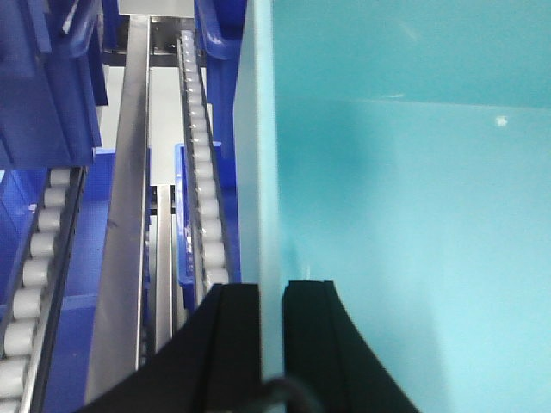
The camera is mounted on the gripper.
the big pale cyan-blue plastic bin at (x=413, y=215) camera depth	20.9 cm
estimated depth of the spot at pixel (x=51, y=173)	52.5 cm
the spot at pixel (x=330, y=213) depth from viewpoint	21.2 cm
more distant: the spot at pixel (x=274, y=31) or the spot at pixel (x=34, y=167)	the spot at pixel (x=34, y=167)
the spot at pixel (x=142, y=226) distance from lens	45.6 cm
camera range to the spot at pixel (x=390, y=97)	23.0 cm
